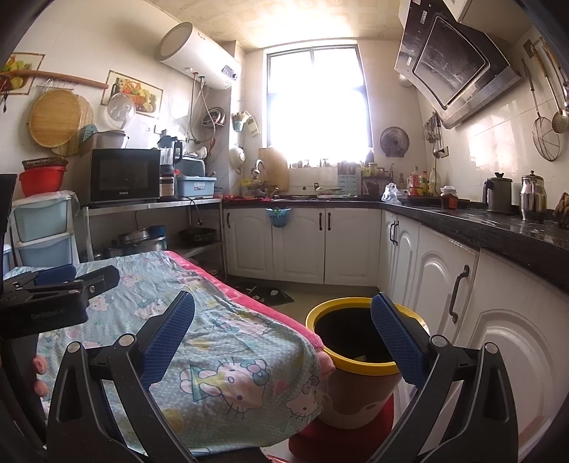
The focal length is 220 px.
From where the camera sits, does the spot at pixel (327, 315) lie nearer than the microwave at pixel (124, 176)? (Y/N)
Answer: Y
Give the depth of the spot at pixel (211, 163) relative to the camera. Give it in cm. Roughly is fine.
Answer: 205 cm
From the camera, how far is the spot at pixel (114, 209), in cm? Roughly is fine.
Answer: 82 cm
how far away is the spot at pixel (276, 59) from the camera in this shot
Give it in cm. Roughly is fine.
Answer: 211 cm
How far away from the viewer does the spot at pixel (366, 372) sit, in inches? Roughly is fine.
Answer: 11 in
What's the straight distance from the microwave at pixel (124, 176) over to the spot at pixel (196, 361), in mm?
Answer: 991 mm
